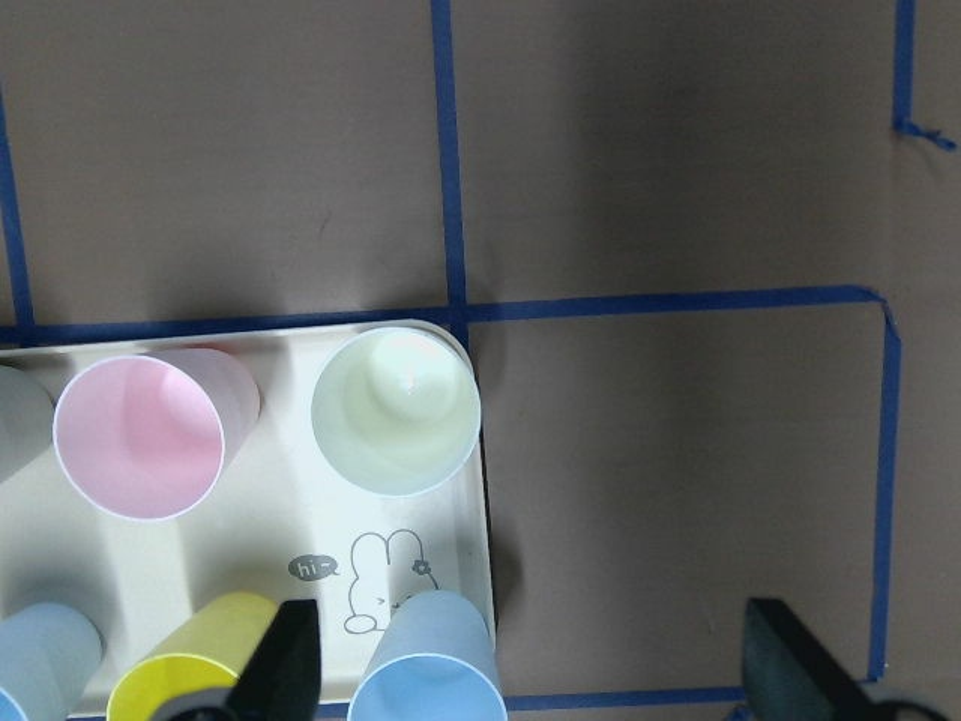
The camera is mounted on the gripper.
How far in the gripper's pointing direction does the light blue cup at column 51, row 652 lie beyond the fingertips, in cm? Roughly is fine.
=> 20 centimeters
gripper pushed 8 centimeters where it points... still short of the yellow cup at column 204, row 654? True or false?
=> true
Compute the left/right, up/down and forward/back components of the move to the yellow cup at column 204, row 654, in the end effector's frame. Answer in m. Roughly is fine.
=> left 0.15 meters, then down 0.10 meters, then forward 0.16 meters
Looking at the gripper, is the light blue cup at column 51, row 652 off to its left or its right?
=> left
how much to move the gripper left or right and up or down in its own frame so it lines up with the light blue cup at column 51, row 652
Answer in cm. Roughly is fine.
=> left 25 centimeters, then down 12 centimeters
